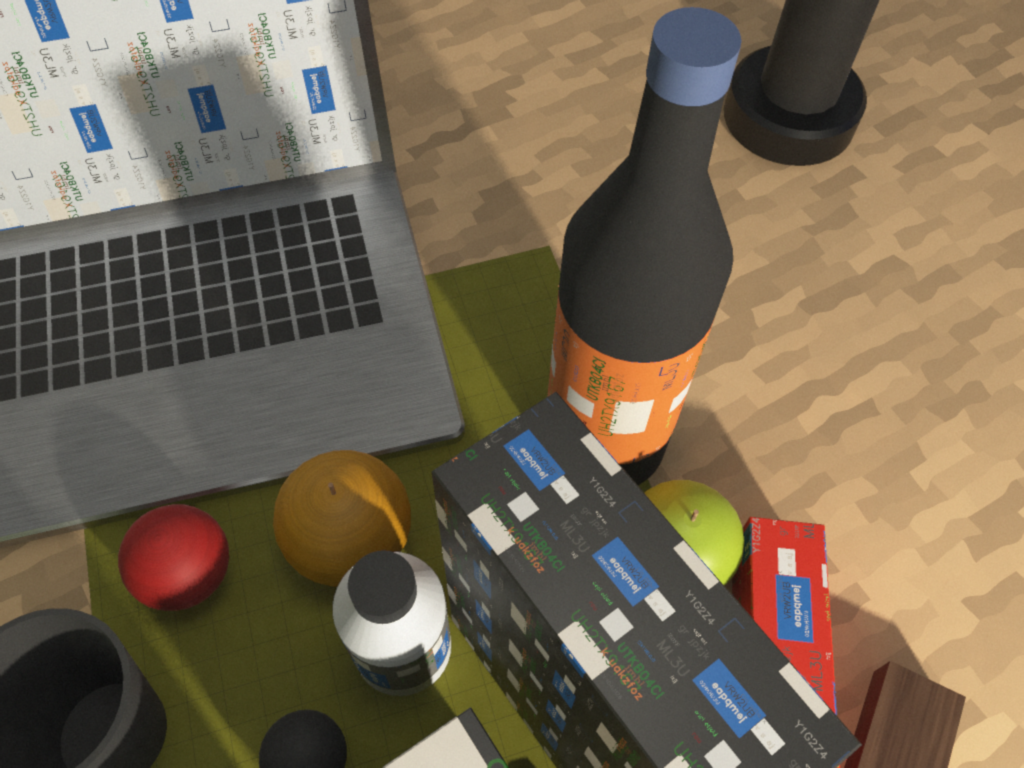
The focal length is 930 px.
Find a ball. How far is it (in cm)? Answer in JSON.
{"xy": [303, 742], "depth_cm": 44.4}
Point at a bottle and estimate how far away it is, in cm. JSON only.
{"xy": [649, 253], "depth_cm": 37.7}
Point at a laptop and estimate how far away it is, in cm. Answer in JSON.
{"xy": [200, 257], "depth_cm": 62.3}
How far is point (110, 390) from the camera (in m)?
0.57
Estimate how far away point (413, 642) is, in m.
0.43
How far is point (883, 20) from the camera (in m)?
0.77
